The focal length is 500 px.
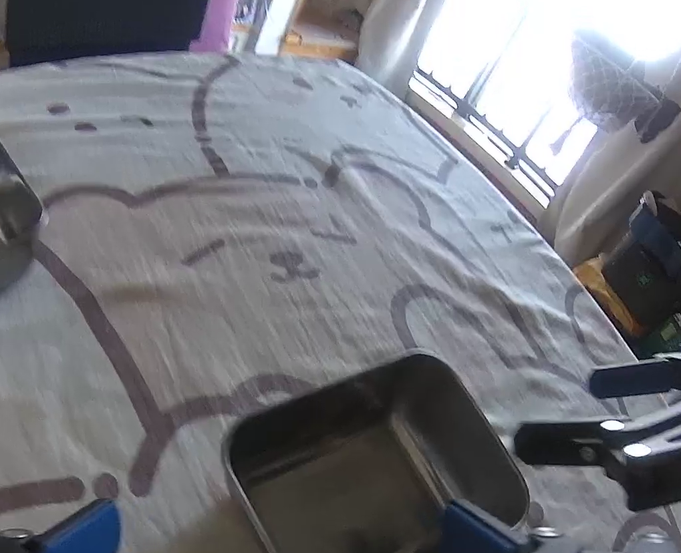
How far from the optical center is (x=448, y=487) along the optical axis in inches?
10.17

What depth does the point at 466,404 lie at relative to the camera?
0.25 metres

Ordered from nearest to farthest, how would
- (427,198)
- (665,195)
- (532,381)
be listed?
1. (532,381)
2. (427,198)
3. (665,195)

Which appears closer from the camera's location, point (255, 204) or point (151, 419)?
point (151, 419)

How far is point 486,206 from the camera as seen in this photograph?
0.52 meters

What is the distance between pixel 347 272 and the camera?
1.159 ft

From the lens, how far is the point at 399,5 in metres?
2.46

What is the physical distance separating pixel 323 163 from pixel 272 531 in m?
0.32

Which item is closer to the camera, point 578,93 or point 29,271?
point 29,271

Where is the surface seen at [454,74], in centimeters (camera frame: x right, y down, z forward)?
(68.6, -121.8, 274.7)

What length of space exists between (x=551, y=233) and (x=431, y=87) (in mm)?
1119

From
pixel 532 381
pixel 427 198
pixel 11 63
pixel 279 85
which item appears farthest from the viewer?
pixel 11 63

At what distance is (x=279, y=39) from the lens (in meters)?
2.30

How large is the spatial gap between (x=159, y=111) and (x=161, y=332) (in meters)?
0.25

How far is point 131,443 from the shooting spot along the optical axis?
211 mm

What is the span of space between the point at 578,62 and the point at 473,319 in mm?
1538

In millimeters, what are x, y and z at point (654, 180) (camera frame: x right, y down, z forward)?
(1321, -477, 1793)

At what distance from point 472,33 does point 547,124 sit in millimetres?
698

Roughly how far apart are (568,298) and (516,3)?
2.49 m

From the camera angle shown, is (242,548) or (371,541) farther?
(371,541)

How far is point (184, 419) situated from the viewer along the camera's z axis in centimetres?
23.1

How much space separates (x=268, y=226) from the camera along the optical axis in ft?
1.17

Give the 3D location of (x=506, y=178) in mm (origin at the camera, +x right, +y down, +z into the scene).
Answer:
(861, -535, 2478)
